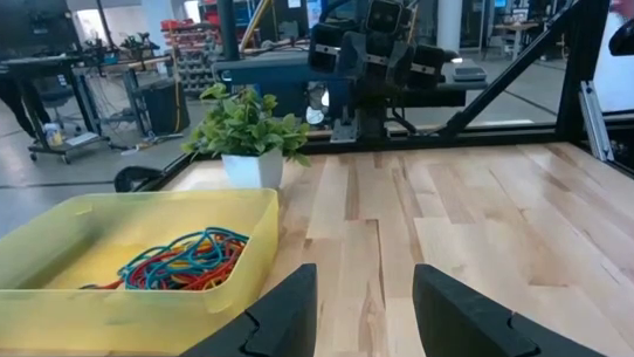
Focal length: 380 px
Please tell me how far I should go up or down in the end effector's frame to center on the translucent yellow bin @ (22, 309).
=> down by 0.096 meters
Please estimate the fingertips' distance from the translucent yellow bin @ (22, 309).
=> approx. 0.275 meters
